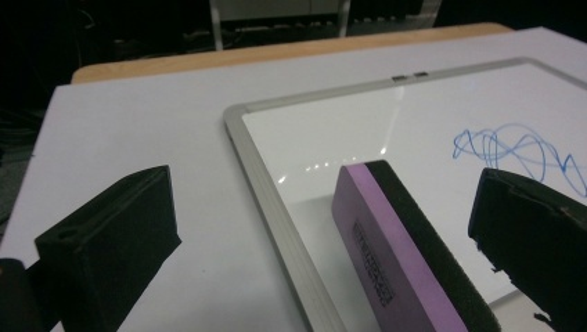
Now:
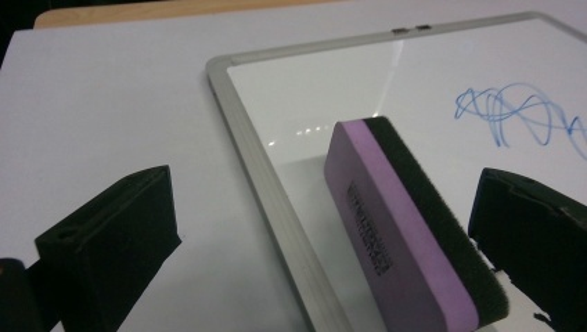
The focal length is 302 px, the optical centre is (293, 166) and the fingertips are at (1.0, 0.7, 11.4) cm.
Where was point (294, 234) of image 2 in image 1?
[304, 267]
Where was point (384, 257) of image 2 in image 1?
[387, 289]
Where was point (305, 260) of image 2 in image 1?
[315, 293]
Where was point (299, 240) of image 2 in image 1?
[309, 273]
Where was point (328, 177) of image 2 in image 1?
[335, 215]
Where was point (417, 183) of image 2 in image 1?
[414, 220]
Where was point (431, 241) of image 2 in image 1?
[428, 273]
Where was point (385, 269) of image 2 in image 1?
[389, 300]
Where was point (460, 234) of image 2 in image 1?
[454, 266]
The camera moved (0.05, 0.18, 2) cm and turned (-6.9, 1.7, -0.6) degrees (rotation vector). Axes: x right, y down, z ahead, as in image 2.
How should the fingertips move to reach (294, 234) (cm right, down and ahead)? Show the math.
Same point in image 1: (304, 267)
Lens distortion: small
Without the rotation = (304, 267) rotated by (6.9, -1.7, 0.6) degrees = (294, 228)
Parallax in y = 228 - 234 = -6 px, too small to triangulate
Depth: about 16.9 cm
Right of the camera = (x - centre x) * depth / focal length = (294 - 293) * 16.9 / 302 = 0.1 cm
Down from the camera = (y - centre y) * depth / focal length = (234 - 166) * 16.9 / 302 = 3.8 cm
Offset = (right, down, depth) - fingertips = (0.1, 3.8, 16.9) - (1.0, 0.7, 11.4) = (-0.9, 3.1, 5.5) cm
Between the fingers? no
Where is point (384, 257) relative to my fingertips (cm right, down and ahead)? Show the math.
Same point in image 1: (387, 289)
Lens distortion: small
Without the rotation = (387, 289) rotated by (6.9, -1.7, 0.6) degrees = (373, 248)
Parallax in x = 373 - 384 = -11 px
Pixels from centre = 373 - 293 = 80 px
Depth = (focal length * move right - pixels from centre * move ahead) / parallax = (302 * 0.05 - 80 * 2) / (-11) = (15.1 - 160) / (-11) = -144.9 / (-11) = 13.2 cm
Right of the camera = (x - centre x) * depth / focal length = (384 - 293) * 13.2 / 302 = 4.0 cm
Down from the camera = (y - centre y) * depth / focal length = (257 - 166) * 13.2 / 302 = 4.0 cm
Offset = (right, down, depth) - fingertips = (4.0, 4.0, 13.2) - (1.0, 0.7, 11.4) = (3.0, 3.3, 1.8) cm
Between the fingers? no
